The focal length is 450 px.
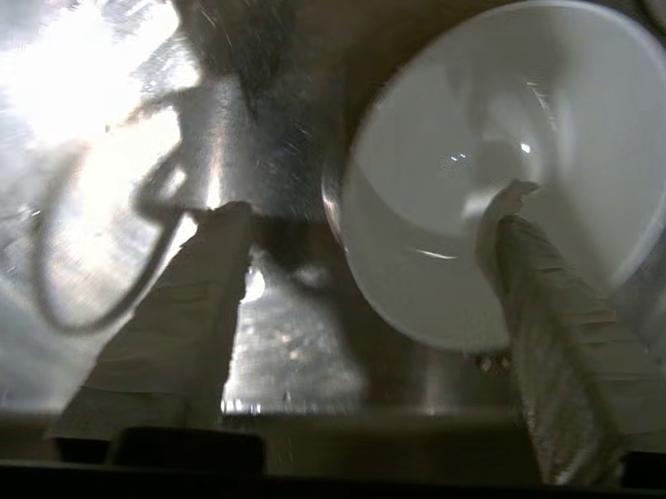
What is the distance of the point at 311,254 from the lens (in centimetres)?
19.7

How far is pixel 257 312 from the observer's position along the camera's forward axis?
0.206 meters

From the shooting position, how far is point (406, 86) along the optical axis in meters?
0.176

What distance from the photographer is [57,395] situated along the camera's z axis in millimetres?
208

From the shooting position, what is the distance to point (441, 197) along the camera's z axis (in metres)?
0.193

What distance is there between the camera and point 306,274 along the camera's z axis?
0.656 feet

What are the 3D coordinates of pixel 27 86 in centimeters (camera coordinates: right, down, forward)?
(-11.1, -5.9, 15.9)

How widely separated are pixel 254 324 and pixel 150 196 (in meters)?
0.074

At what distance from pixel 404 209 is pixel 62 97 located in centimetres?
13.9

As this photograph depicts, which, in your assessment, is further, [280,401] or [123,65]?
[280,401]

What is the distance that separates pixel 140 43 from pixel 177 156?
42 mm

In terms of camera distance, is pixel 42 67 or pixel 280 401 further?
pixel 280 401

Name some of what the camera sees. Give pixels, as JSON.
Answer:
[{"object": "white bowl", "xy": [508, 172]}]

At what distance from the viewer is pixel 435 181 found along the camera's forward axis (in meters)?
0.191

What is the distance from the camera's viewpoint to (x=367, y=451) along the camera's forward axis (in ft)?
0.760

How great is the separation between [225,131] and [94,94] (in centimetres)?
4.9

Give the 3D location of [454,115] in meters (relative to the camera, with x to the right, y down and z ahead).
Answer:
(0.049, -0.055, 0.183)
